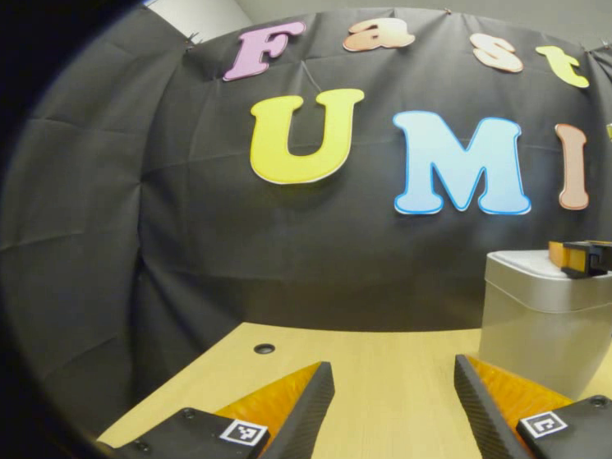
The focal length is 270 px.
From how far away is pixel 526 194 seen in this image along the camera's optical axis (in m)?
0.544

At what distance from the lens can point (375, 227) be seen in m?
0.671

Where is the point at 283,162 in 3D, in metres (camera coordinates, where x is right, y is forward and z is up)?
(-0.070, 0.719, 0.209)

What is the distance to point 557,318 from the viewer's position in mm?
182

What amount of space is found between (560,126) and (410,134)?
21.07 inches

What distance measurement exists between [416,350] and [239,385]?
436mm

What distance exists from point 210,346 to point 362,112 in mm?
1003

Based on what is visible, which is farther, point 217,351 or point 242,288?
point 242,288

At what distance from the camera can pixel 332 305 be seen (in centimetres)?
71.7

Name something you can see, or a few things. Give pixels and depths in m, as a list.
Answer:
- grey desktop garbage bin (547,318): 0.192 m
- light wooden table (354,372): 0.487 m

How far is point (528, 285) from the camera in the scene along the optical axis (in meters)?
0.226

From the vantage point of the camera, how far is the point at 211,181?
30.63 inches

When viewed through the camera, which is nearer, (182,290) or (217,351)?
(217,351)

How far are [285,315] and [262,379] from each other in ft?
0.945

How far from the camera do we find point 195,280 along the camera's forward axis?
0.824m

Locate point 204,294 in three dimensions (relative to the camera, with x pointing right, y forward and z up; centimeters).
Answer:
(-35.4, 82.0, -23.2)

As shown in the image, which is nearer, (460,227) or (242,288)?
(460,227)

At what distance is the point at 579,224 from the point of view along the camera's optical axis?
19.22 inches
